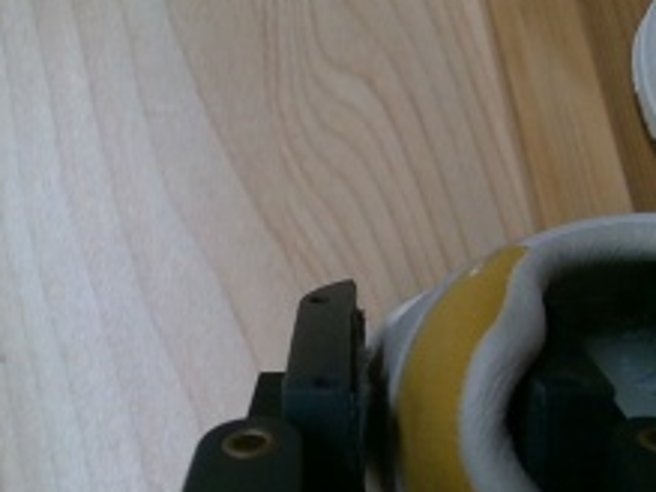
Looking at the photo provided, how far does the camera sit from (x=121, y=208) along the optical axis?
15.6 cm

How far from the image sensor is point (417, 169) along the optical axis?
157 millimetres

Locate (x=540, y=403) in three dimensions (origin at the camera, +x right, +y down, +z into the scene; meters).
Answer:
(0.024, 0.018, 0.071)

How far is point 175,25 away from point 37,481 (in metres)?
0.112

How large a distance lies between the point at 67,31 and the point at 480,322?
0.138 metres

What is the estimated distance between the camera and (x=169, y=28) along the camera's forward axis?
0.554ft

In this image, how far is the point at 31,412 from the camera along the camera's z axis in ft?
0.471

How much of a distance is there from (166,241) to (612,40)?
0.121m

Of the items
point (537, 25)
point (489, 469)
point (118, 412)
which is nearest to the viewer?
point (489, 469)

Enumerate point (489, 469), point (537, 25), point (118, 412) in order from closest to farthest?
point (489, 469) → point (118, 412) → point (537, 25)

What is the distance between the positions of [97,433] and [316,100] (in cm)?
9.2

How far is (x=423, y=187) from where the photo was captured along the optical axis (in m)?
0.156

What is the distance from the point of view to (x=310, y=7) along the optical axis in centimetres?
17.0

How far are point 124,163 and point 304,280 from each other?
2.03 inches

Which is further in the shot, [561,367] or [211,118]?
[211,118]

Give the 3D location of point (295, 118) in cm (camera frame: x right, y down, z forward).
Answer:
(-0.8, -3.1, 16.2)

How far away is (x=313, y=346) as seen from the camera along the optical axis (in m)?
0.085

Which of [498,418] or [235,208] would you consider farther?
[235,208]

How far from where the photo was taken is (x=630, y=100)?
159 mm

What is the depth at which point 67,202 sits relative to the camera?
157mm

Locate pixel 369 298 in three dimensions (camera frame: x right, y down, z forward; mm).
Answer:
(10, 12, 149)

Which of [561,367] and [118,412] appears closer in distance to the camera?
[561,367]
